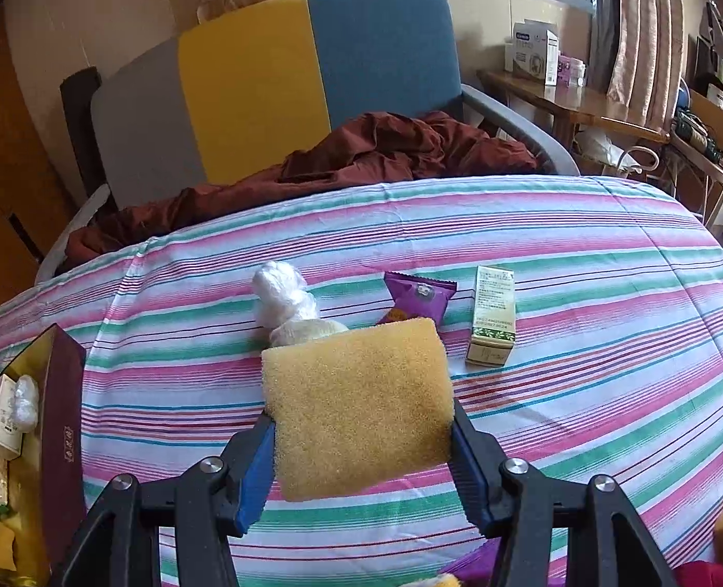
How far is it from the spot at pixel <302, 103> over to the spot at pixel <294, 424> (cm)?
83.5
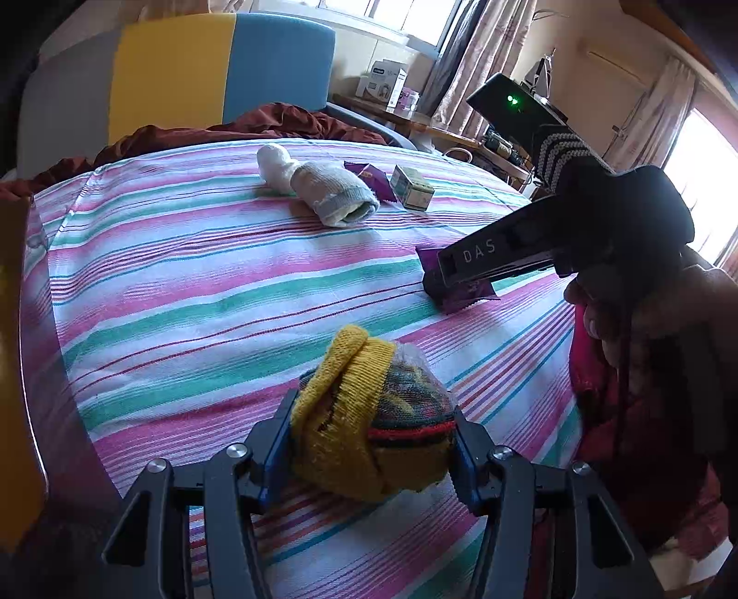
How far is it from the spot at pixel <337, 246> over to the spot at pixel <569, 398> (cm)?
22.1
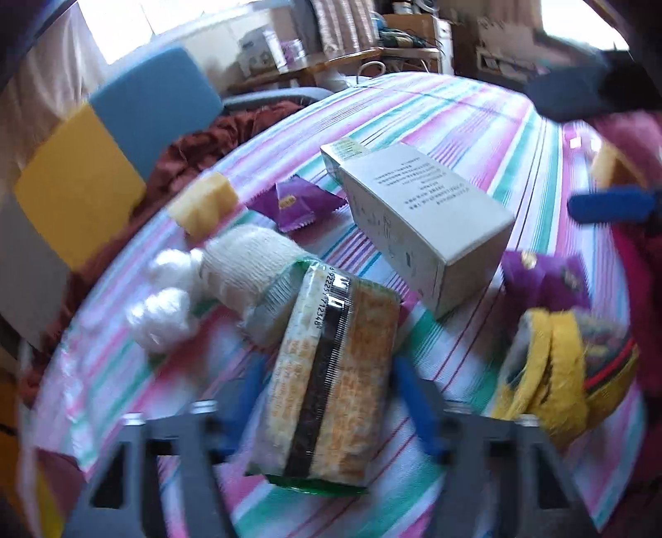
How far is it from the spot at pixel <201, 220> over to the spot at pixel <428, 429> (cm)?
22.7
